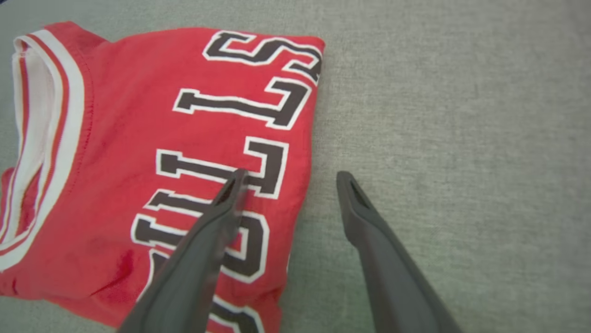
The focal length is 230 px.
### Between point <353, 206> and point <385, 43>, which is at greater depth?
point <385, 43>

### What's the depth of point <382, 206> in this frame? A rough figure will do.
11 cm

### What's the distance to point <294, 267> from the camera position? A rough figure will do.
11 cm

